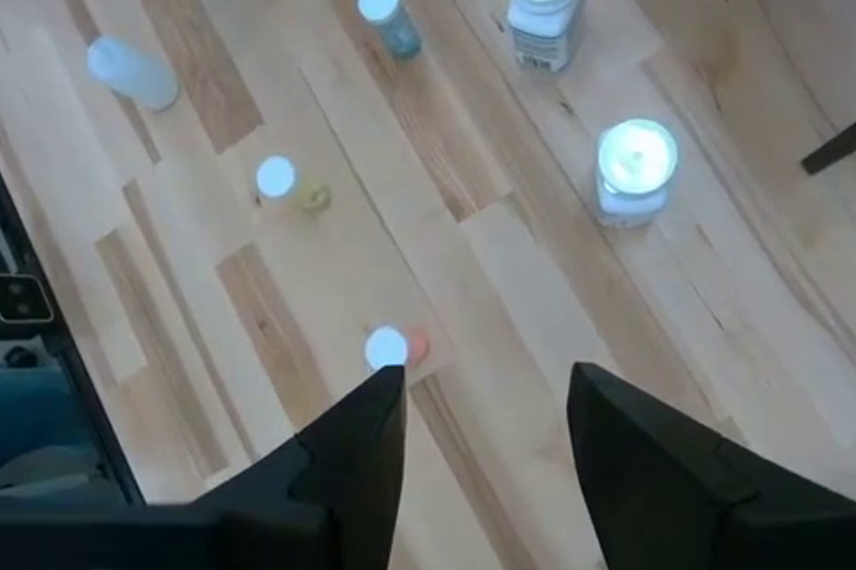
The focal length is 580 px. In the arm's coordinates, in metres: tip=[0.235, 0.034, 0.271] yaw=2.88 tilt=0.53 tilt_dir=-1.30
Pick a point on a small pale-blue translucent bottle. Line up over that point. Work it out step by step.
Small pale-blue translucent bottle: at (381, 9)
Spot straight below the gripper: (576, 361)
Error right in the image ~ -0.109 m
Error up in the image ~ 0.216 m
Image right, in the arm's axes = (cos(yaw), sin(yaw)) = (cos(2.88), sin(2.88)) = (-0.966, 0.259)
Image up, in the arm's axes = (-sin(yaw), cos(yaw)) = (-0.259, -0.966)
Move = error right * image right + error up * image up = -0.109 * (-0.966, 0.259) + 0.216 * (-0.259, -0.966) = (0.049, -0.237) m
Goal = tip + move = (0.235, 0.034) + (0.049, -0.237) = (0.284, -0.203) m
Length of the move = sqrt(0.049**2 + (-0.237)**2) = 0.242 m
Lined up before moving (within 0.02 m)? 0.242 >= 0.02, so no
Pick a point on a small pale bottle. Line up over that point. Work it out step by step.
Small pale bottle: at (127, 70)
Spot straight below the gripper: (576, 361)
Error right in the image ~ -0.304 m
Error up in the image ~ 0.205 m
Image right, in the arm's axes = (cos(yaw), sin(yaw)) = (cos(2.88), sin(2.88)) = (-0.966, 0.259)
Image up, in the arm's axes = (-sin(yaw), cos(yaw)) = (-0.259, -0.966)
Move = error right * image right + error up * image up = -0.304 * (-0.966, 0.259) + 0.205 * (-0.259, -0.966) = (0.241, -0.277) m
Goal = tip + move = (0.235, 0.034) + (0.241, -0.277) = (0.476, -0.243) m
Length of the move = sqrt(0.241**2 + (-0.277)**2) = 0.367 m
Lined up before moving (within 0.02 m)? 0.367 >= 0.02, so no
